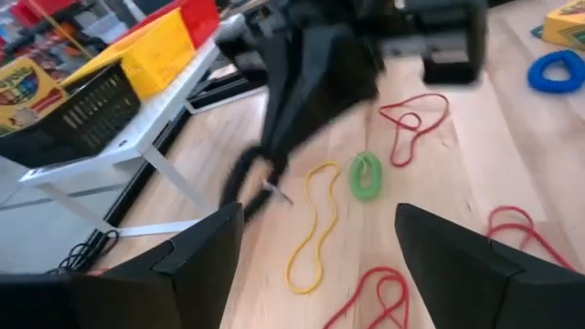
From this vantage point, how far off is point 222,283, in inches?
The depth is 3.4 inches.

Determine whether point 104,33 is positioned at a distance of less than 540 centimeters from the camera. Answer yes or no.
yes

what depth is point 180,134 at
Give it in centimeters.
Estimated at 59.7 centimeters.

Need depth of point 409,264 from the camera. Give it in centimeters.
Its depth is about 9.8 centimeters.

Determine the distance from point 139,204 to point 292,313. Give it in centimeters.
I get 34.8 centimeters.

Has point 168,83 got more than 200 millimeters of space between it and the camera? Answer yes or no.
yes

